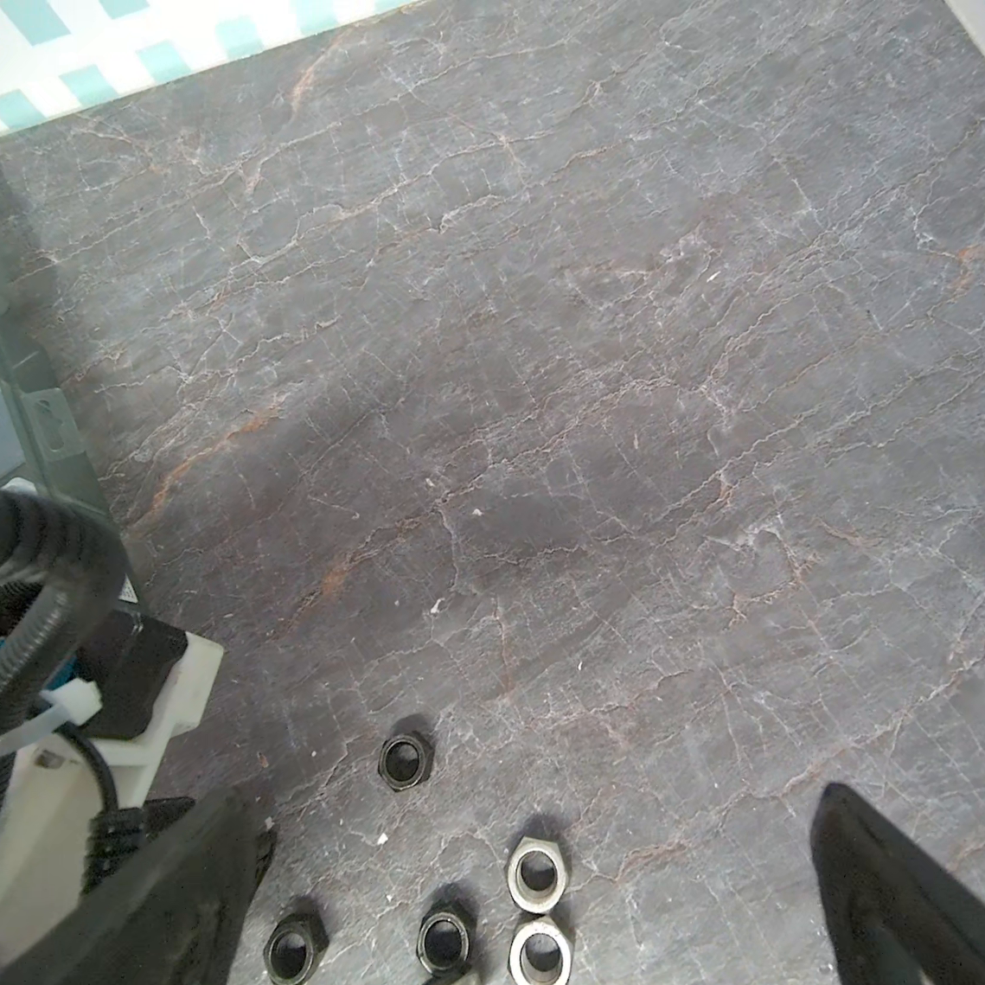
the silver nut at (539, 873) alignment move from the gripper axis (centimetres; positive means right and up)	0.4, -14.9
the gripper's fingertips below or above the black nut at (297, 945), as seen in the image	above
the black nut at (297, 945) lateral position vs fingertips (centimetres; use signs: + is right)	-9.5
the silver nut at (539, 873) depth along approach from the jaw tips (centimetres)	8.6
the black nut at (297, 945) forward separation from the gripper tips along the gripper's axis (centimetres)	7.5
